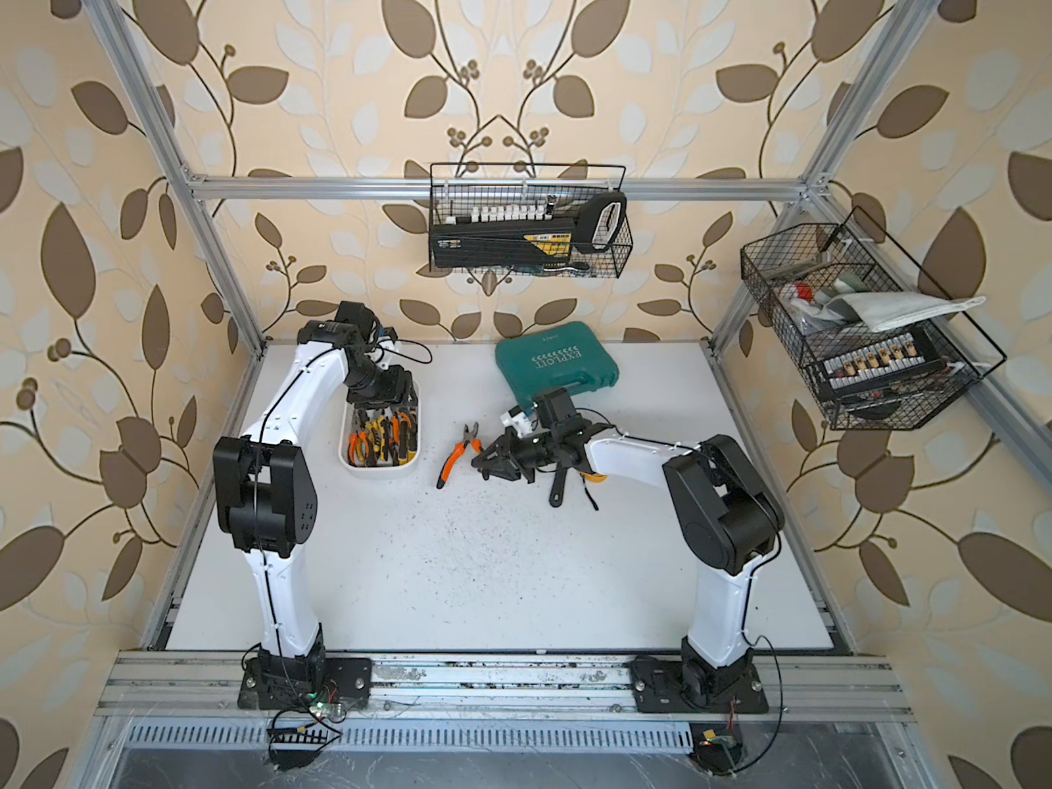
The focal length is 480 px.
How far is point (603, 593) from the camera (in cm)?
84.9
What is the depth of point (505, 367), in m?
1.131
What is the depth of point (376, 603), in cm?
84.5
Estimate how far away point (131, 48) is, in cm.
76.8
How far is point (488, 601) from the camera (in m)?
0.838
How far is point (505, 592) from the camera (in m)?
0.849
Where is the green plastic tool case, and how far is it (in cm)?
(567, 358), 113.3 cm
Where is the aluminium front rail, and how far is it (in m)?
(136, 685), 0.766 m
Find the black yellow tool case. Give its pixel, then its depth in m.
(457, 244), 0.847 m
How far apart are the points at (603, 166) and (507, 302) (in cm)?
36.6
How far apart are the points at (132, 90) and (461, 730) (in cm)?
113.6
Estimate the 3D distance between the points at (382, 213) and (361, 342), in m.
0.407
